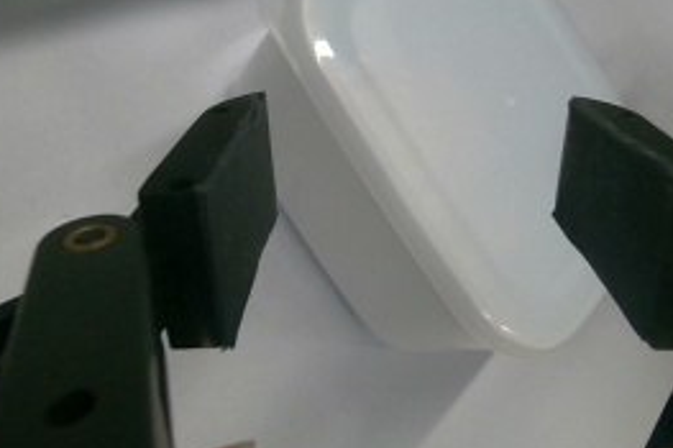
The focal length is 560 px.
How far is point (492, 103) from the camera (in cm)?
16.3
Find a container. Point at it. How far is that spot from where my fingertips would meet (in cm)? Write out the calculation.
Where the fingertips would meet: at (406, 127), depth ≈ 10.8 cm
Container: at (420, 67), depth ≈ 15.1 cm
Ahead = object depth − fingertip depth = 15.1 − 10.8 = 4.3 cm
Right of the fingertips ≈ 0.6 cm
Down from the fingertips ≈ -1.8 cm
Straight-line distance = √(ahead² + right² + down²) = √(4.3² + 0.6² + (-1.8)²) = 4.7 cm
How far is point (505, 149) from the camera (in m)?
0.159
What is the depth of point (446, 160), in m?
0.144
